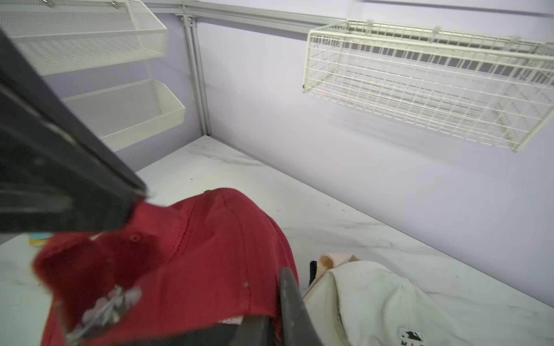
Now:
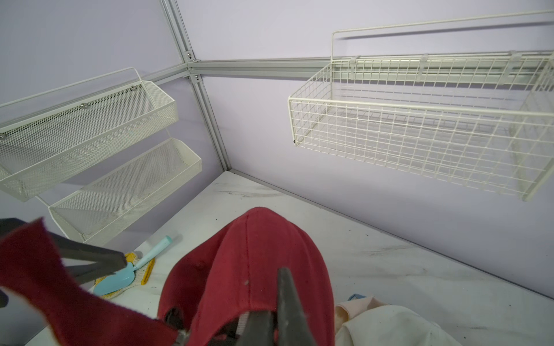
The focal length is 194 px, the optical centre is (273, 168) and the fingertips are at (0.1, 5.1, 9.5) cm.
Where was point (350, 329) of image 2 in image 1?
[335, 275]
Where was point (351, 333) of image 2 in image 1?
[336, 278]
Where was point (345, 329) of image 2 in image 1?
[330, 275]
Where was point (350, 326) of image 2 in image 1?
[335, 273]
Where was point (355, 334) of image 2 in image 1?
[339, 280]
